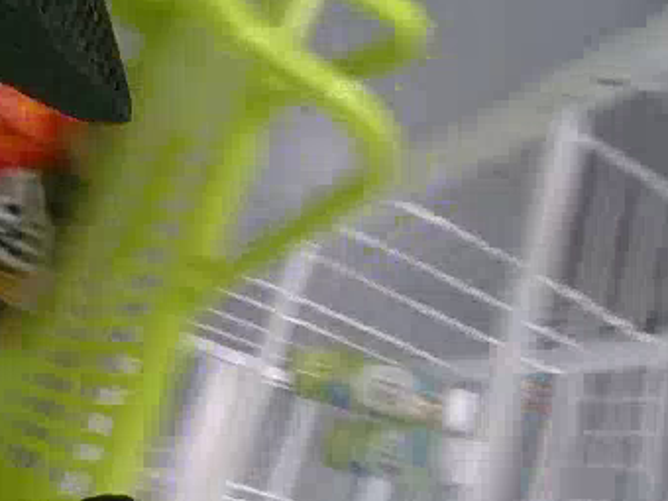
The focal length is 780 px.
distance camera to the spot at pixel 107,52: 6.2 in
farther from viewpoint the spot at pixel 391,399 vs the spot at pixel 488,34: the spot at pixel 488,34
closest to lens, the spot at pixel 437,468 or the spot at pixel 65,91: the spot at pixel 65,91
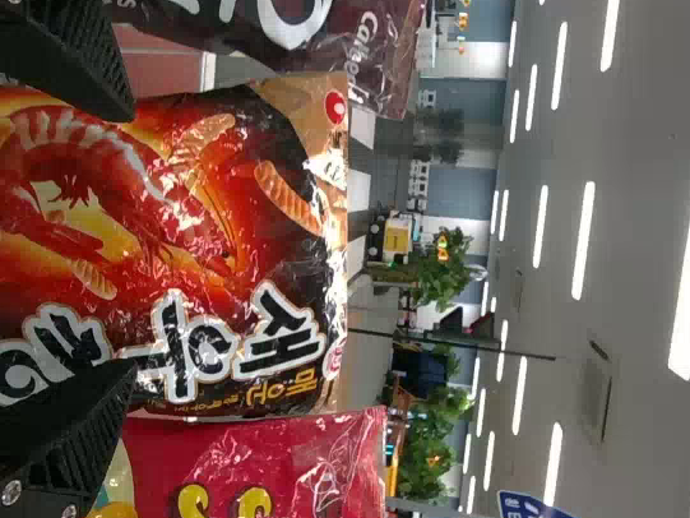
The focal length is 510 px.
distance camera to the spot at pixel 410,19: 9.3 in
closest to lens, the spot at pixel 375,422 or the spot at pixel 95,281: the spot at pixel 95,281
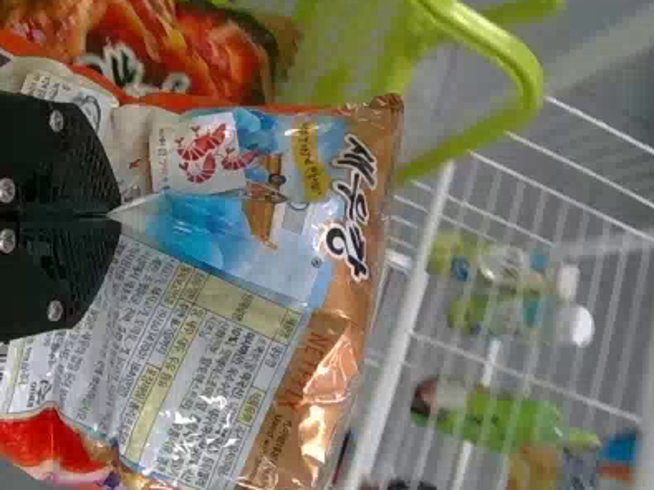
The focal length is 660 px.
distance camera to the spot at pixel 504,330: 30.1 in
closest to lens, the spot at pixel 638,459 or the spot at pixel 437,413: the spot at pixel 638,459
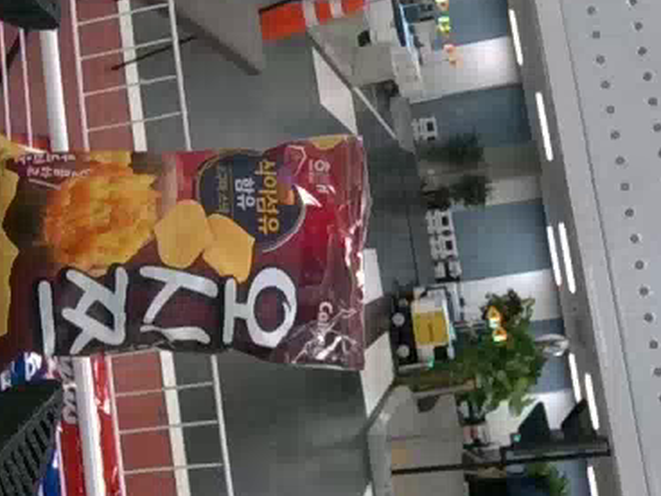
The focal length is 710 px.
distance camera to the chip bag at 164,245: 16.2 in
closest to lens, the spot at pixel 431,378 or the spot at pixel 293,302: the spot at pixel 293,302
